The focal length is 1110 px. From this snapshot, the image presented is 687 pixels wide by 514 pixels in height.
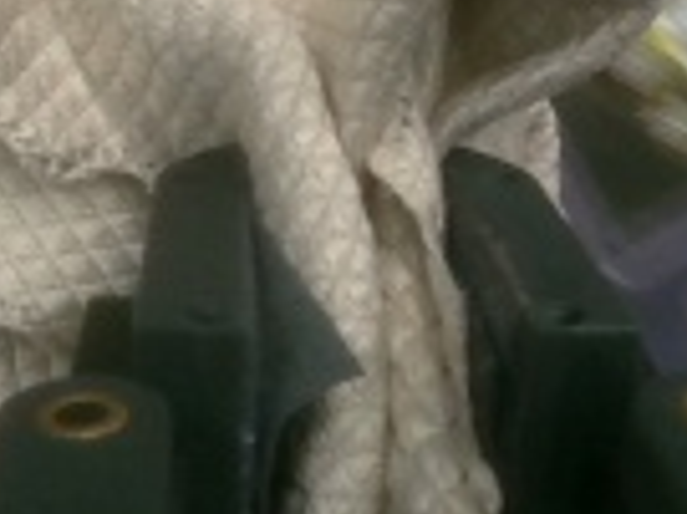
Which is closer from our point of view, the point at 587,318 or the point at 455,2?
the point at 587,318

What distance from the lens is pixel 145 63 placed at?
0.089 metres

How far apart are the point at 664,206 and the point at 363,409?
6.3cm

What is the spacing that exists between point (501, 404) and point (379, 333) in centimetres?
1.0

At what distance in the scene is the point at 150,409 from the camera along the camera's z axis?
0.067m

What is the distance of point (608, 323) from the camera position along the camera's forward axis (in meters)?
0.073

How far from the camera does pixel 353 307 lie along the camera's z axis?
0.268 ft

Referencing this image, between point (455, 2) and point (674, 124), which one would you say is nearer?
point (455, 2)

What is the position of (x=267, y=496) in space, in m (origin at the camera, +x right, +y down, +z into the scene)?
(-0.006, 0.017, 0.080)

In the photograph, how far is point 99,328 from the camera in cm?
8.2

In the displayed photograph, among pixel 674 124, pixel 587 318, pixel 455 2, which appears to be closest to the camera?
pixel 587 318

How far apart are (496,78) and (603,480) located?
37 mm

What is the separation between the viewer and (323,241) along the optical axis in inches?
3.26

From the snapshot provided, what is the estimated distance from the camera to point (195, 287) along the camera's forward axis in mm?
73

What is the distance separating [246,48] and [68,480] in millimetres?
39

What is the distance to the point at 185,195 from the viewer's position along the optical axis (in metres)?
0.084

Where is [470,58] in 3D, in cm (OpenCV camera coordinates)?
(1.1, -1.8, 9.8)

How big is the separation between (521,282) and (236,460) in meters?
0.023

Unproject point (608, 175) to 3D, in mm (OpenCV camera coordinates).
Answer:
(30, -10, 131)

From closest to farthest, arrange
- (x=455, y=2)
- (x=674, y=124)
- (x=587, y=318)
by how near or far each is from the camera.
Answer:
(x=587, y=318)
(x=455, y=2)
(x=674, y=124)

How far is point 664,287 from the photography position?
127 millimetres
